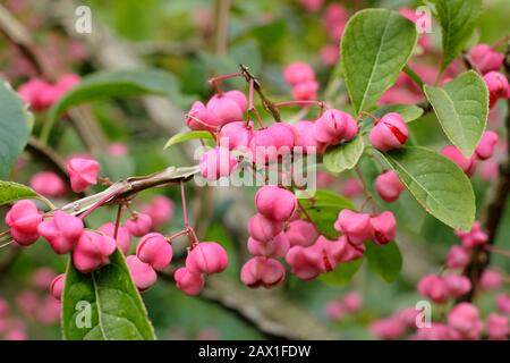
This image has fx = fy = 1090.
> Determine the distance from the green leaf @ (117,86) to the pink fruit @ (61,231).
17.6 centimetres.
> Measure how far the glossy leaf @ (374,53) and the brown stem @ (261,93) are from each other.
4.4 centimetres.
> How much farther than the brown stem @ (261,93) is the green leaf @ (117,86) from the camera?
14.7 centimetres.
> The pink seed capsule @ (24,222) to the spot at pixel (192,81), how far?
27.6 centimetres.
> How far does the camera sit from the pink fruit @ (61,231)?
29.3 centimetres.
